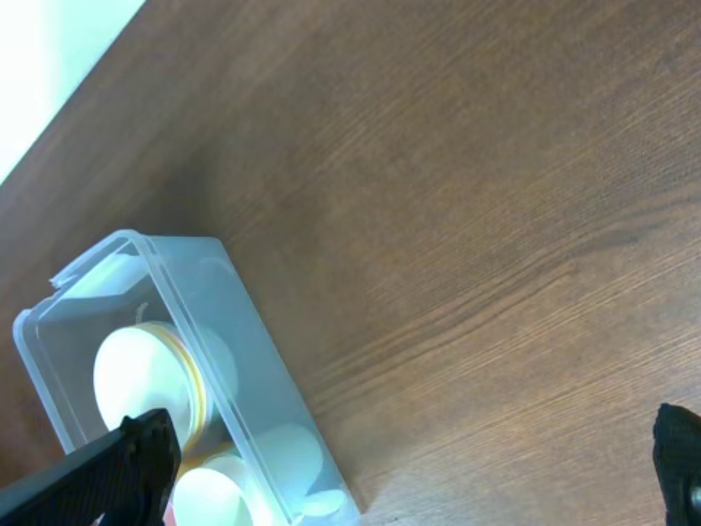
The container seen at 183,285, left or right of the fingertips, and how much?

Left 6.9 inches.

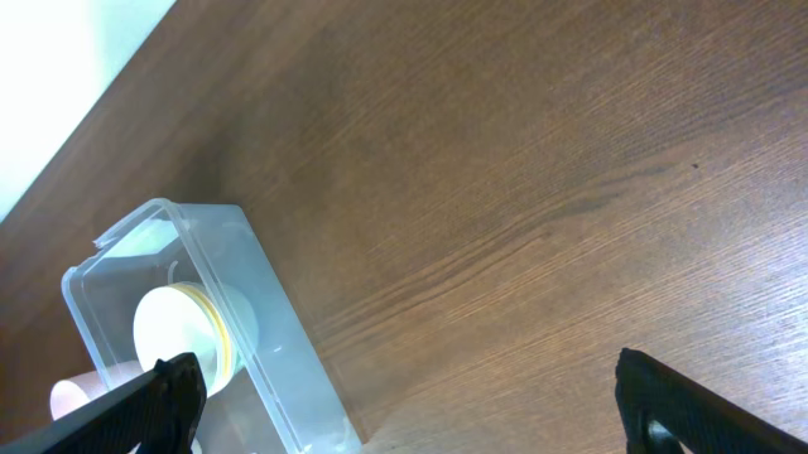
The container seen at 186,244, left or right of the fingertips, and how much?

Left 7.3 inches.

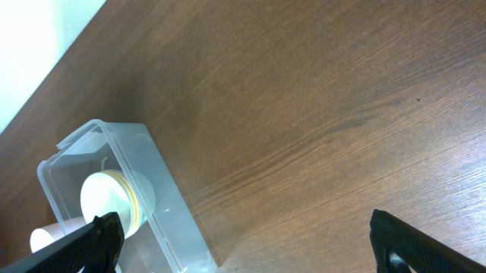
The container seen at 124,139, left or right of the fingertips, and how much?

Left 7.1 inches.

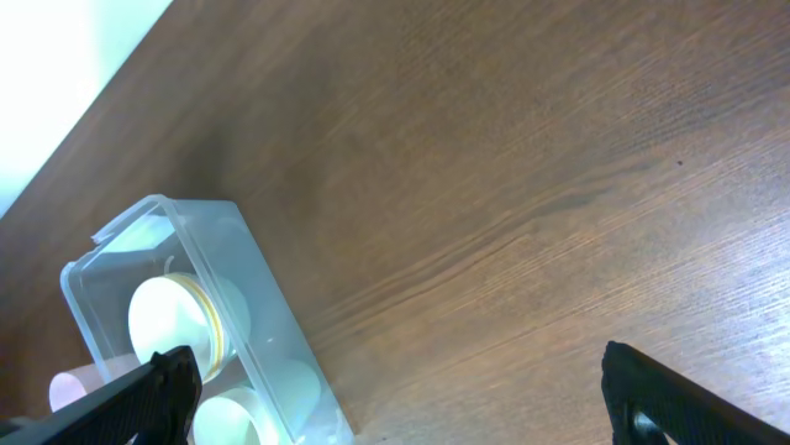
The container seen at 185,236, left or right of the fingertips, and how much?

Left 7.2 inches.

